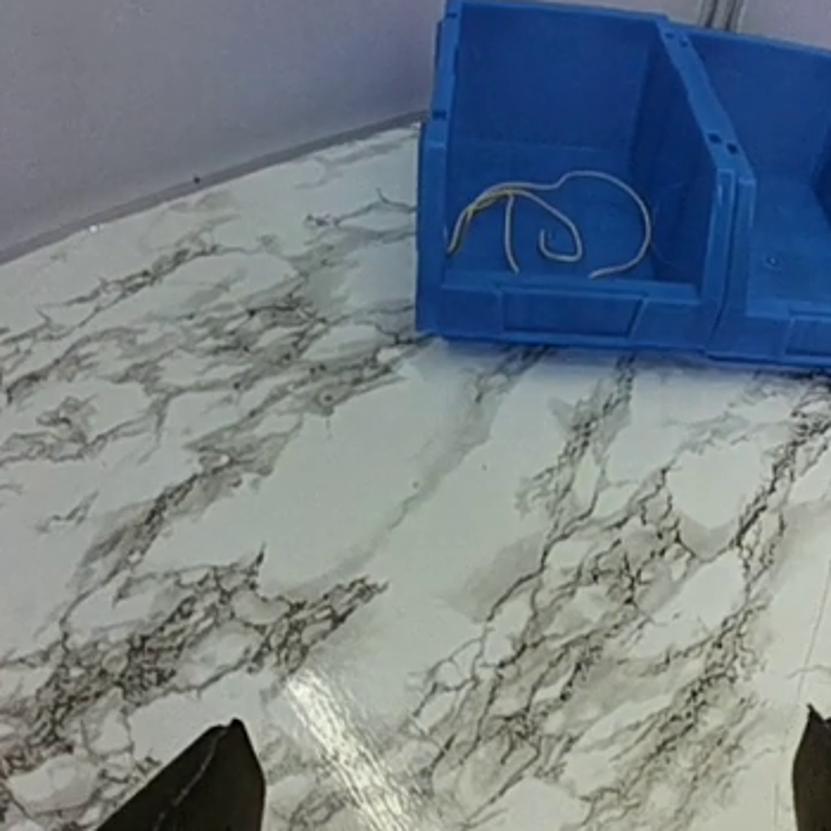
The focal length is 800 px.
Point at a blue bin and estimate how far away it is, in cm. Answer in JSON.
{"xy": [549, 91], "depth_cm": 54.5}
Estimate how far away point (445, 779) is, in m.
0.275
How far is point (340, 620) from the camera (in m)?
0.317
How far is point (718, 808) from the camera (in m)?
0.275
